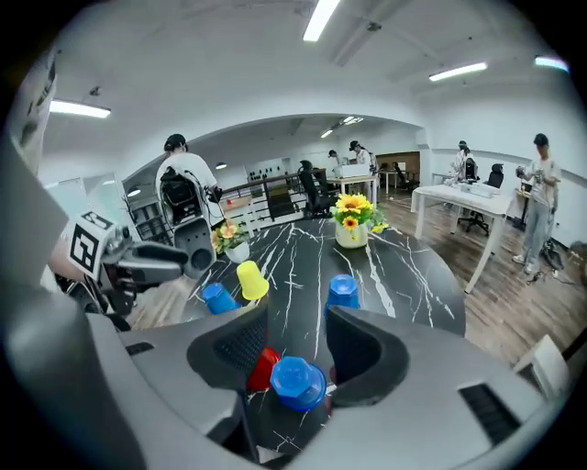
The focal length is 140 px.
Operator: How much distance separates the camera from point (x=234, y=204)?
Robot: about 1.99 meters
Operator: Which has more distance from the camera: point (x=260, y=236) or point (x=348, y=352)?
Robot: point (x=260, y=236)
Operator: Report the point-to-point distance between point (x=234, y=204) and point (x=338, y=131).
Robot: about 5.19 meters
